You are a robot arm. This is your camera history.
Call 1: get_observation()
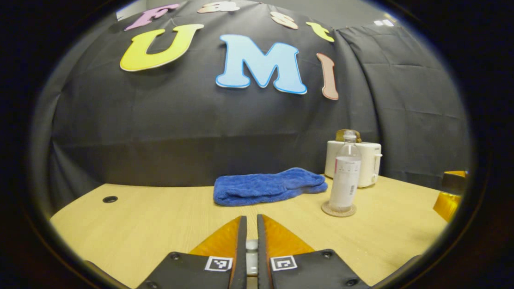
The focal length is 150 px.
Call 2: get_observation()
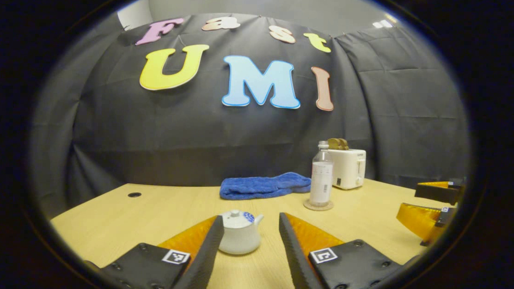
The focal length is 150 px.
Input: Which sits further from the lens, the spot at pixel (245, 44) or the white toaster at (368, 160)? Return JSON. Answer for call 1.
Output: {"value": "spot at pixel (245, 44)"}
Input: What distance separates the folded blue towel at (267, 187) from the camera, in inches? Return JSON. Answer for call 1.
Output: {"value_in": 16.0}
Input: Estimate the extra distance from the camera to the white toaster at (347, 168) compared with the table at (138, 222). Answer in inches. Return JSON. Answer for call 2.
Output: {"value_in": 10.0}
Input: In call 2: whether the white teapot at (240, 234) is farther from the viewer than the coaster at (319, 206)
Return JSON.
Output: {"value": false}
